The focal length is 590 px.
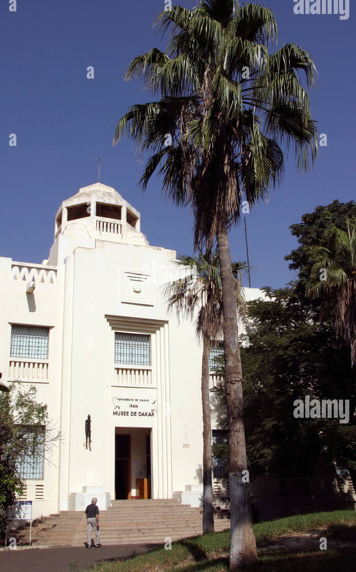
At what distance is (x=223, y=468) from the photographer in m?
27.3

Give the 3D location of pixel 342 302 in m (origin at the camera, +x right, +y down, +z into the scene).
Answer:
(5.21, 0.51, 18.84)

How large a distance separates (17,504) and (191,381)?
998cm

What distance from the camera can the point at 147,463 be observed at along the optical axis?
27.9 metres

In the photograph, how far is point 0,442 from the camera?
20151mm

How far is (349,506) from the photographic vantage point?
2898cm

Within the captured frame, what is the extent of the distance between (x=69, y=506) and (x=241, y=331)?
38.9 ft

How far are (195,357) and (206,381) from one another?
8.84 metres

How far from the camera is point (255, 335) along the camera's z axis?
27390 mm

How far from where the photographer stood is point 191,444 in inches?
1057

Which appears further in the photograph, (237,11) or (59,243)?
(59,243)

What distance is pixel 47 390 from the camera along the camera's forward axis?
82.4 ft

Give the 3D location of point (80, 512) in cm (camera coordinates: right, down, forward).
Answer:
(-372, 866, 2248)

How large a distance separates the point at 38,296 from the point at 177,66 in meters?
16.3

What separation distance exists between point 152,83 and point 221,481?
20.1 metres

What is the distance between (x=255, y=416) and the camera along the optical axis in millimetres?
25421

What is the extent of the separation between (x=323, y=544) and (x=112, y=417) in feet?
53.5

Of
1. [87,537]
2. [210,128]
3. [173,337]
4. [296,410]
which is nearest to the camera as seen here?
[210,128]

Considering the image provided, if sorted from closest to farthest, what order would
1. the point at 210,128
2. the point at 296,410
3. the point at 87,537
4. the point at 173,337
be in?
the point at 210,128, the point at 87,537, the point at 296,410, the point at 173,337

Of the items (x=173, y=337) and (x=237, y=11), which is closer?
(x=237, y=11)

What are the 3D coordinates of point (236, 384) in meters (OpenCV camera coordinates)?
(1.02, 1.73, 10.42)

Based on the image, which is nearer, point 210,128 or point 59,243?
point 210,128

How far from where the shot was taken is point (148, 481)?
90.1ft
